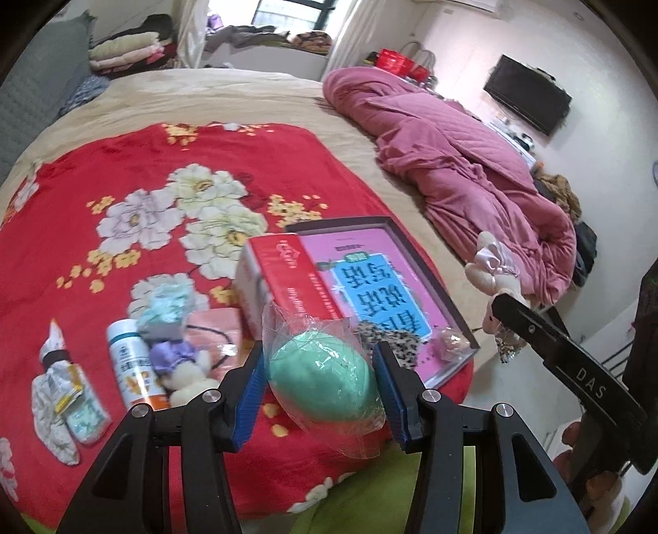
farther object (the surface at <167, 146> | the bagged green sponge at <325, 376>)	the surface at <167, 146>
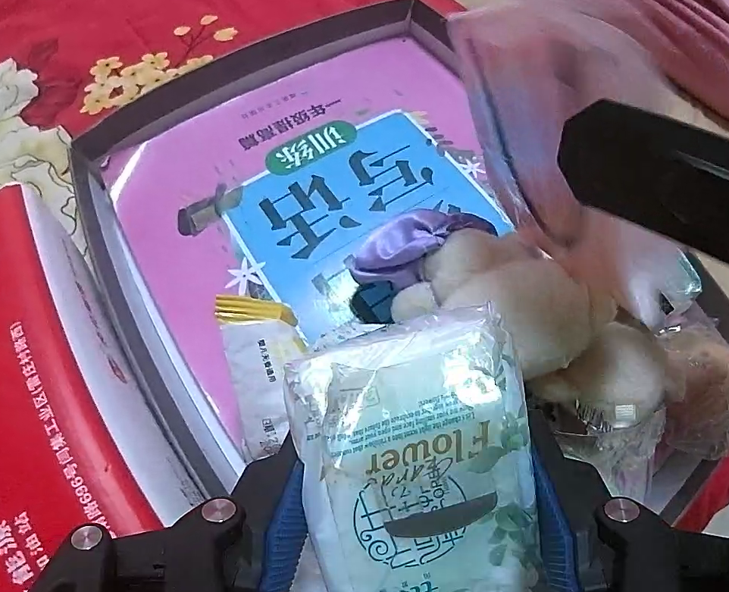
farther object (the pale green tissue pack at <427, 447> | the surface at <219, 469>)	the surface at <219, 469>
